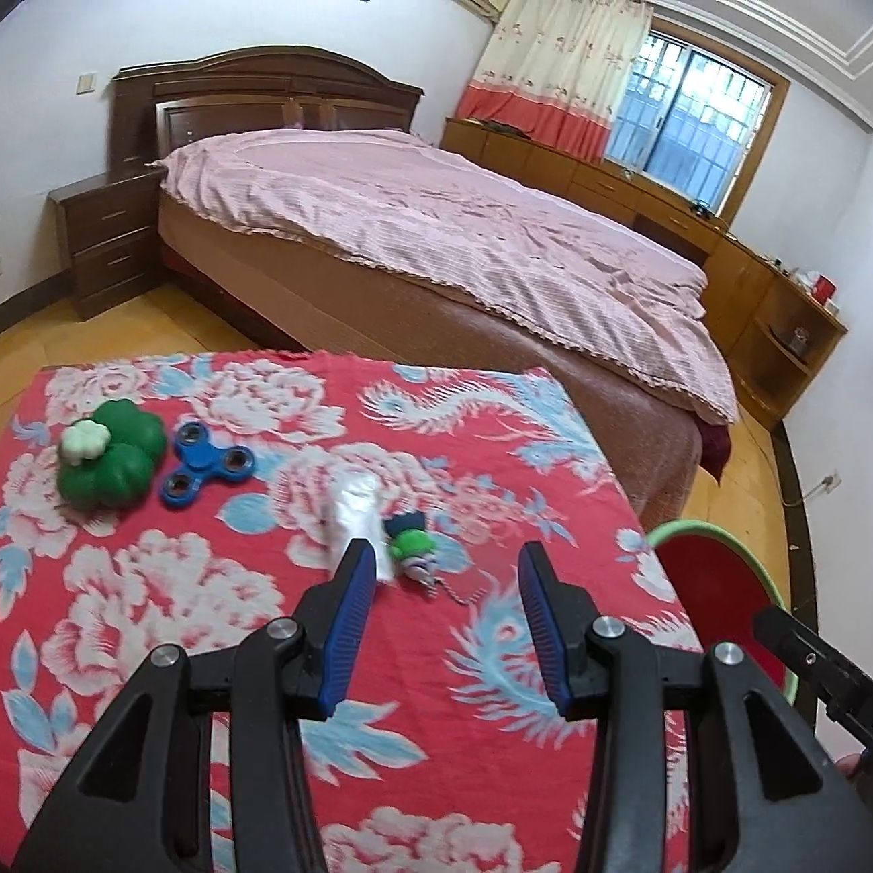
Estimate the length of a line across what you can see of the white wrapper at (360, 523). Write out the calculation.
Physical size ≈ 3.4 cm
Opposite edges: (326, 526), (382, 522)
Apparent size = √((382 - 326)² + (526 - 522)²) = 56 px
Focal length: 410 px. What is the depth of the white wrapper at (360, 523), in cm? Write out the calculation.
Depth = focal length · physical size / apparent size = 410 · 3.4 / 56 = 24.9 cm
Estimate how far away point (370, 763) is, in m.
0.159
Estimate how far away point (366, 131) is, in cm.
175.8
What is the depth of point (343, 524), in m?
0.224
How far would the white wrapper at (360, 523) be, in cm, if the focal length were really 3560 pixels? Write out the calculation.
Depth = focal length · physical size / apparent size = 3560 · 3.4 / 56 = 216.1 cm
